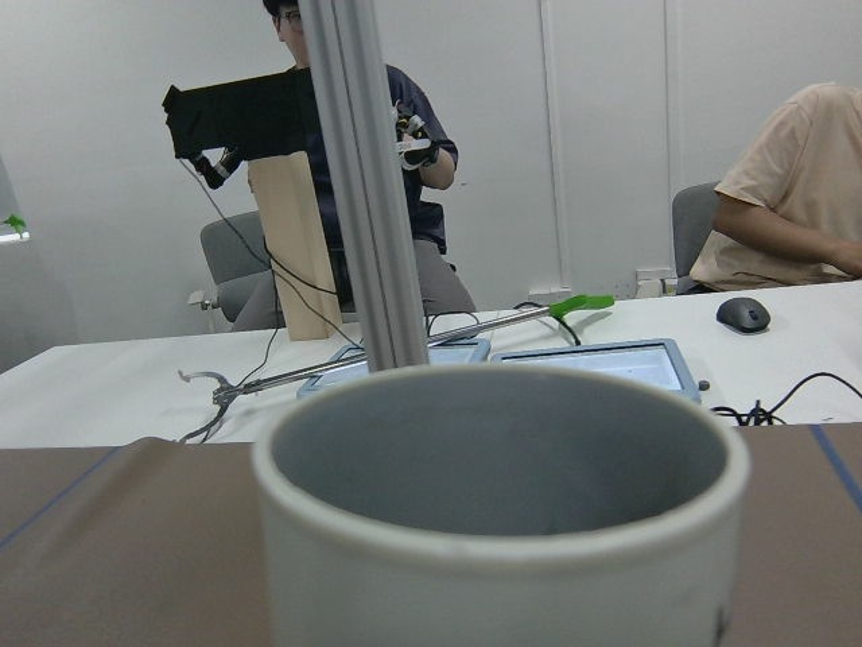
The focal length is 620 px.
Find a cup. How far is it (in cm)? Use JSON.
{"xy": [450, 506], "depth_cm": 14.8}
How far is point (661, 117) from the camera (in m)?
2.283
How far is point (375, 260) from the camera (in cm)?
60.8
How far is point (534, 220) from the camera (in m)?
2.486
